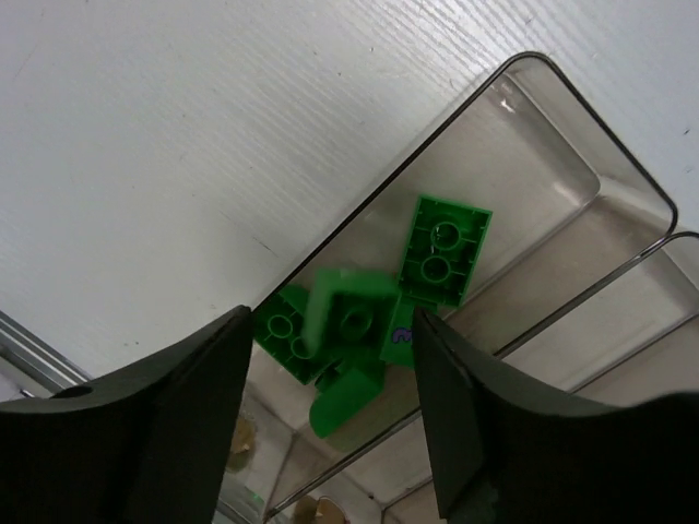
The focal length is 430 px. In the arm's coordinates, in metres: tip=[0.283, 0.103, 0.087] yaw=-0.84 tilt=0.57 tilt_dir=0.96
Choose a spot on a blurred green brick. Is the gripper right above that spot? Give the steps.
Blurred green brick: at (347, 317)
Spot straight below the gripper: (358, 253)
Offset right in the image ≈ -0.001 m
Offset up in the image ≈ -0.023 m
Image right, in the arm's axes = (cos(yaw), sin(yaw)) = (cos(-0.84), sin(-0.84)) = (0.667, -0.745)
Image up, in the arm's axes = (-sin(yaw), cos(yaw)) = (0.745, 0.667)
Move = offset right × image right + offset up × image up = -0.001 × (0.667, -0.745) + (-0.023) × (0.745, 0.667) = (-0.018, -0.015) m
Target = tip + move = (0.283, 0.103) + (-0.018, -0.015) = (0.265, 0.088) m
Distance to move = √((-0.018)² + (-0.015)²) = 0.023 m
Lined up (within 0.02 m)? 0.023 ≥ 0.02, so no
